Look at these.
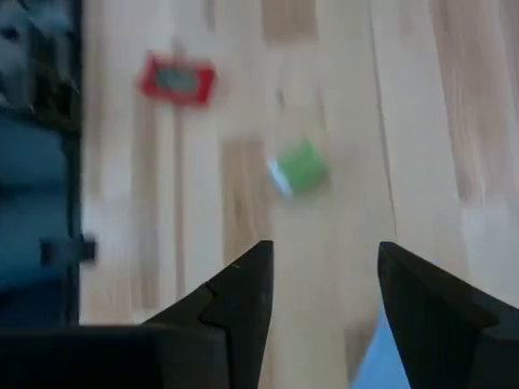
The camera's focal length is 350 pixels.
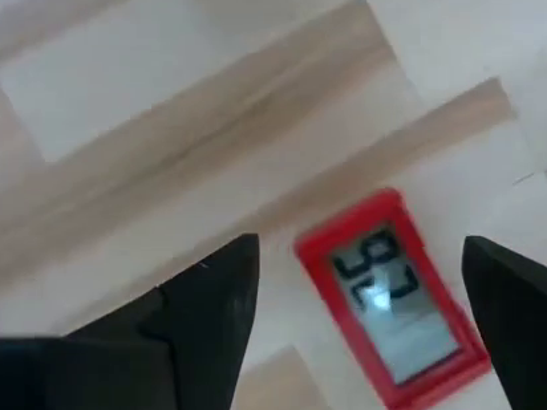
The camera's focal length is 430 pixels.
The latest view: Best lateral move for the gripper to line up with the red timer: right.
